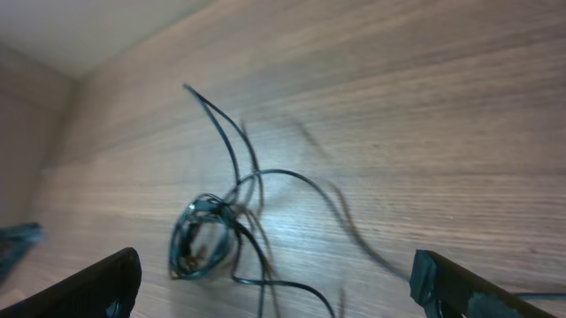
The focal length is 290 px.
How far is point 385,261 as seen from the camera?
0.222 metres

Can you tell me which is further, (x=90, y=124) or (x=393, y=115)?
(x=90, y=124)

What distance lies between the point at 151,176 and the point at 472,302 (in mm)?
447

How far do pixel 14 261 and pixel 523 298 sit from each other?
0.392 meters

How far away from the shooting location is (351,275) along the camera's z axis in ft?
0.762

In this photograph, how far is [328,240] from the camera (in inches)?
9.92

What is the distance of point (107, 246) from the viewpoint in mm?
451

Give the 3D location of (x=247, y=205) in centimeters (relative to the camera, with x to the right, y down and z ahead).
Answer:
(-3.6, 5.2, 31.6)

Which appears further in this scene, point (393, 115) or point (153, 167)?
point (153, 167)

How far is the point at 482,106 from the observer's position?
0.217 meters

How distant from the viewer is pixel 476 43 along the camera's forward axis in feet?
0.766

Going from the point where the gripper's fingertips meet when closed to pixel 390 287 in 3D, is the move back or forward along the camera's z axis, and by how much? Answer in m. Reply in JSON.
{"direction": "forward", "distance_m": 0.119}

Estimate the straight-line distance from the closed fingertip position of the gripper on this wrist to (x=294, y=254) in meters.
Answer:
0.180

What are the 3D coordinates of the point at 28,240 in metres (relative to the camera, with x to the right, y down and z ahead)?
(-0.229, 0.075, 0.259)

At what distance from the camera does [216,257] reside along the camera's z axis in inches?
12.28

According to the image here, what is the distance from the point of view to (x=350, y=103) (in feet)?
0.929

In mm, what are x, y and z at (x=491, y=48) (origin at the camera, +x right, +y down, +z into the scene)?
(168, -88, 226)

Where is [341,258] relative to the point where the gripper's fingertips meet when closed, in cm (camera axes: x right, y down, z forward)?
(5.2, 4.9, 14.6)

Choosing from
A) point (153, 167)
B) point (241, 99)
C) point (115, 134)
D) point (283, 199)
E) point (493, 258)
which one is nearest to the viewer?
point (493, 258)

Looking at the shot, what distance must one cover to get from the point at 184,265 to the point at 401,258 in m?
0.239

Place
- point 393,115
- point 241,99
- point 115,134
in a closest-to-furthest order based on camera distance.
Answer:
point 393,115 → point 241,99 → point 115,134

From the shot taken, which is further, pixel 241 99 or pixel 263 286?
pixel 241 99

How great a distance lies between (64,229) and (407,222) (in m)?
0.632

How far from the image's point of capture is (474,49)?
9.16 inches

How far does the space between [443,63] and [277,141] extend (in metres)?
0.174

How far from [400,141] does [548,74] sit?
4.20 inches

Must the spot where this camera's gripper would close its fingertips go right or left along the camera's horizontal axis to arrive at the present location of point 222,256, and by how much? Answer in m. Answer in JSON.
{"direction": "left", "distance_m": 0.062}
